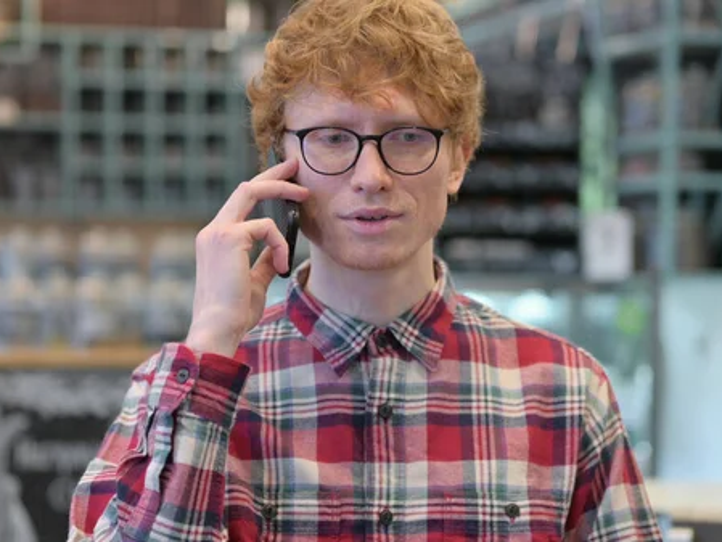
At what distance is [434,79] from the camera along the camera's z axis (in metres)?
1.36

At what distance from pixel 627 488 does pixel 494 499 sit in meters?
0.15

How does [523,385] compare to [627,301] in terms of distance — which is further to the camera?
[627,301]

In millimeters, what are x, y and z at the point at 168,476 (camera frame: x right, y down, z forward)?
(-190, 203, 1269)

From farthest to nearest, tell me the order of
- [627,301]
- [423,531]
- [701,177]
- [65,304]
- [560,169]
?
1. [560,169]
2. [701,177]
3. [65,304]
4. [627,301]
5. [423,531]

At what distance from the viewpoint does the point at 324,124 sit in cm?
134

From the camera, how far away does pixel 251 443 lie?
137 centimetres

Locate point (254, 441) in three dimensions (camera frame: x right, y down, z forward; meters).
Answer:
(-0.11, 0.18, 1.37)

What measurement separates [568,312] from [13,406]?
161 cm

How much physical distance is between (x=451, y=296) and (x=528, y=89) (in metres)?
5.59

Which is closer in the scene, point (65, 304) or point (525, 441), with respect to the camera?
point (525, 441)

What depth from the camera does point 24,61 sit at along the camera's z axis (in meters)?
8.69

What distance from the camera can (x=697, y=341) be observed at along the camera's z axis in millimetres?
5592

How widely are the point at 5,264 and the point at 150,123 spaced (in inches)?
147

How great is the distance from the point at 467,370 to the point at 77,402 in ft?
8.23

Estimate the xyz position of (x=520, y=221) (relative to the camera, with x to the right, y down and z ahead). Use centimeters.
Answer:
(85, -27, 689)

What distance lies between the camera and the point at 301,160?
54.0 inches

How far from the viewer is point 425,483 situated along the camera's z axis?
135cm

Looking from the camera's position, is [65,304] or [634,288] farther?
[65,304]

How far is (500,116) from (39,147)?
139 inches

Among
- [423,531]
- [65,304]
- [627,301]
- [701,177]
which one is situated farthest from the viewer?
[701,177]

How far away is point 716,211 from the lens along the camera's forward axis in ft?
19.1

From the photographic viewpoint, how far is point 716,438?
523 centimetres
